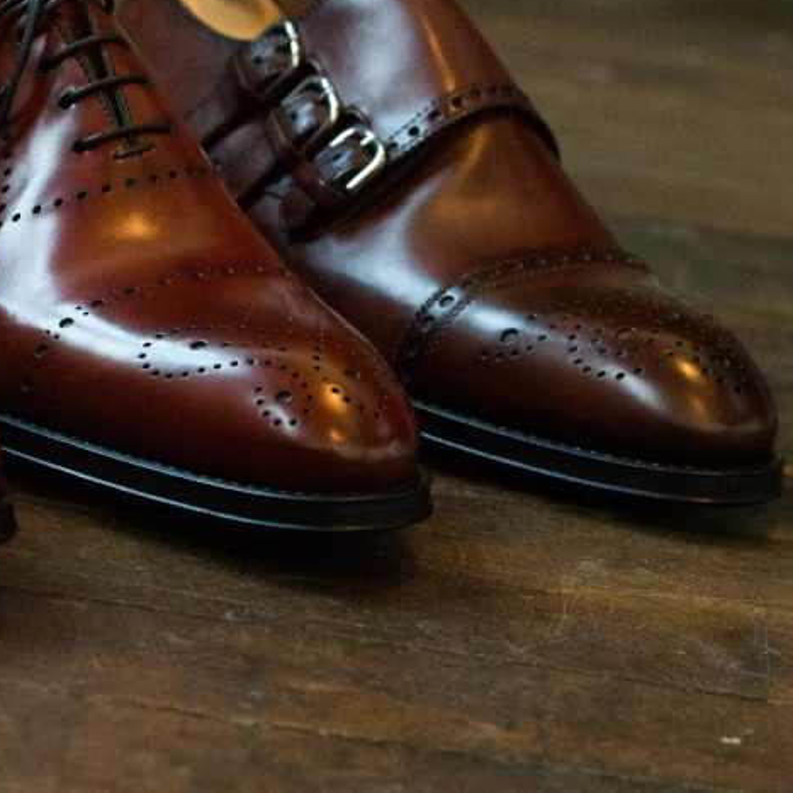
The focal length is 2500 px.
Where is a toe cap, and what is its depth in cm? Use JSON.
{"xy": [603, 372], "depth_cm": 71.6}
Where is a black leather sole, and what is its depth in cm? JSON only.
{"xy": [216, 489], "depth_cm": 66.2}
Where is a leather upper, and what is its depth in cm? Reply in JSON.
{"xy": [85, 257], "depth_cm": 69.3}
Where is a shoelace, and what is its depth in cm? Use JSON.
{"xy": [44, 4], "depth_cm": 71.1}
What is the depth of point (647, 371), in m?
0.713
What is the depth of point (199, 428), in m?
0.661
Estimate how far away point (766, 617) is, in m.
0.669
